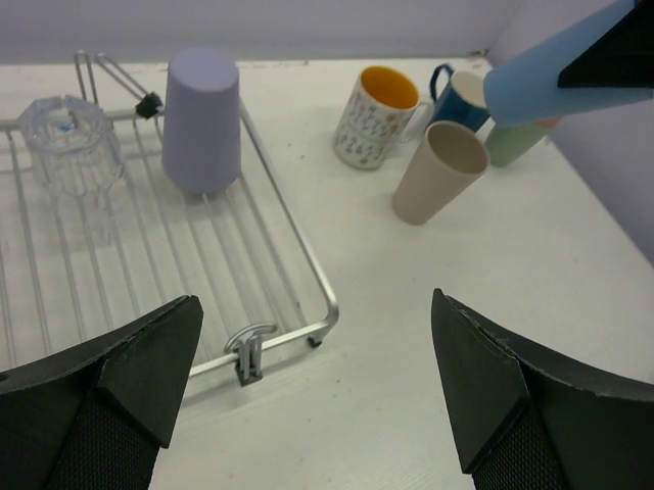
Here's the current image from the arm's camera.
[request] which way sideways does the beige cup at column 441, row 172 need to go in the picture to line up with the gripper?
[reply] Left.
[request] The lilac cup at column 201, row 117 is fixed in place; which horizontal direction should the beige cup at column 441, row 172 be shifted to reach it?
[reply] Left.
